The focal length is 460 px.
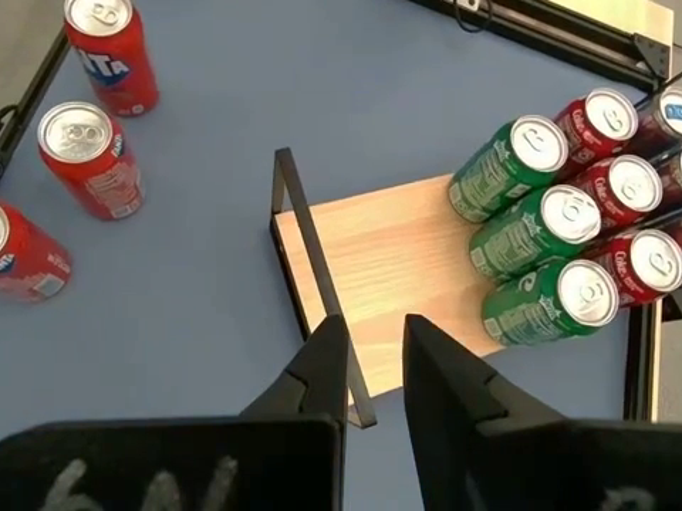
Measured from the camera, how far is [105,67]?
1.369 ft

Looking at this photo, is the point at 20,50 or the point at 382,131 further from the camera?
the point at 20,50

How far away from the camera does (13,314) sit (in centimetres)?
42.3

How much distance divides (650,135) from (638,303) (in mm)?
165

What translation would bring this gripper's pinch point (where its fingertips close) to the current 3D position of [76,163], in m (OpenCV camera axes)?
(-0.219, -0.091, 0.249)

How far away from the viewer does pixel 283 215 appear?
1.517 feet

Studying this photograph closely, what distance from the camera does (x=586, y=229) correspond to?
1.237 ft

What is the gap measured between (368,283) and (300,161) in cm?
16.9

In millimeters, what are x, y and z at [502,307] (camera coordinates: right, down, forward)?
(149, 48, 427)

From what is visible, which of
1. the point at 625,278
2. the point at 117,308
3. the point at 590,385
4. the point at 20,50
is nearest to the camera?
the point at 625,278

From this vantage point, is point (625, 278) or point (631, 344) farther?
point (631, 344)

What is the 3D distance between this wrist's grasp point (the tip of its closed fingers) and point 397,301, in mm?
355

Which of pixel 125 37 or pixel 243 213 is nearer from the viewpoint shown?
pixel 125 37

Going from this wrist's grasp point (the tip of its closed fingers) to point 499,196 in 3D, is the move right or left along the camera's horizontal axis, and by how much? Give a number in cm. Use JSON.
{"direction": "right", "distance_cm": 13.9}

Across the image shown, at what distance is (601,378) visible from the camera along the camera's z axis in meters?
0.54

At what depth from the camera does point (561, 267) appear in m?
0.37

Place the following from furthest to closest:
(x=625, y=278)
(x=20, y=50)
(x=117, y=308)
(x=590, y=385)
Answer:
1. (x=20, y=50)
2. (x=590, y=385)
3. (x=117, y=308)
4. (x=625, y=278)

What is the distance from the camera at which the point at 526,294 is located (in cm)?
39.2

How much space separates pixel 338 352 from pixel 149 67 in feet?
1.54

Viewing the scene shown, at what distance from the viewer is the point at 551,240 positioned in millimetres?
376

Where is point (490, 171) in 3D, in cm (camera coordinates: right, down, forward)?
(13.6, -7.6, 41.8)

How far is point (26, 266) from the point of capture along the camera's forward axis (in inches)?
14.09

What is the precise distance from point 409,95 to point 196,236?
31.9cm

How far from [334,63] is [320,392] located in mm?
571

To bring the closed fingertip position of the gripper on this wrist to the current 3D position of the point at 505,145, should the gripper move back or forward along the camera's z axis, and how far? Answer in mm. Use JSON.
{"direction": "forward", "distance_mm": 291}

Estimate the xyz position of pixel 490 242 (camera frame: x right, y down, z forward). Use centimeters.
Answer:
(14.3, -1.3, 44.1)

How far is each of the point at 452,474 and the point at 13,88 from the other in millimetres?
1692
